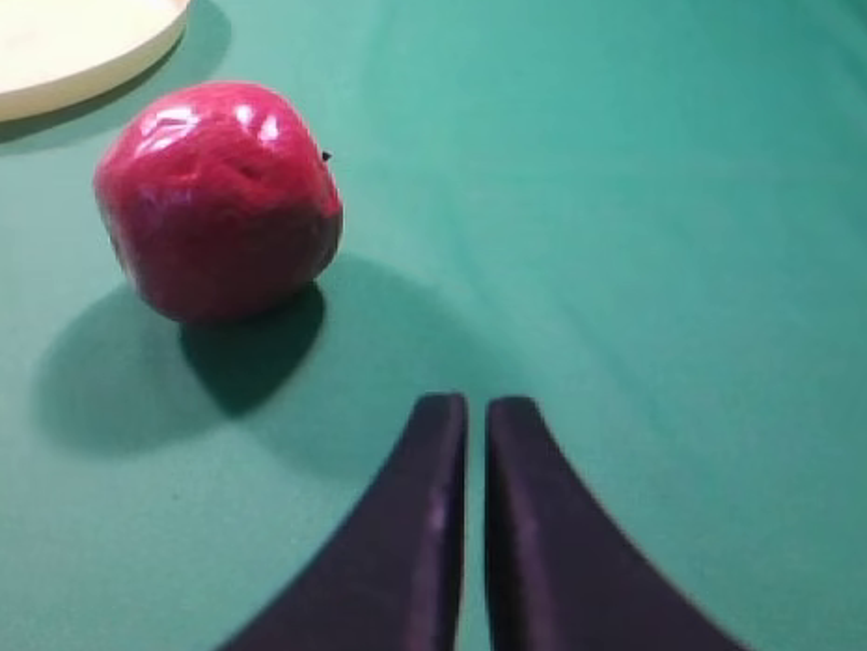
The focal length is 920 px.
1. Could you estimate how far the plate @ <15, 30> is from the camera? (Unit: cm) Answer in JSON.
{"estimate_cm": 47.5}
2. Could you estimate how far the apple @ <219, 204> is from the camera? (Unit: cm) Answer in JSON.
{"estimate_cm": 27.0}
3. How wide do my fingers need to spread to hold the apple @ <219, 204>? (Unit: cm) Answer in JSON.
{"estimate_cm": 6.8}
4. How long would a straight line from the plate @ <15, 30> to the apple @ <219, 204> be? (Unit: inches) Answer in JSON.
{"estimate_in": 10.8}
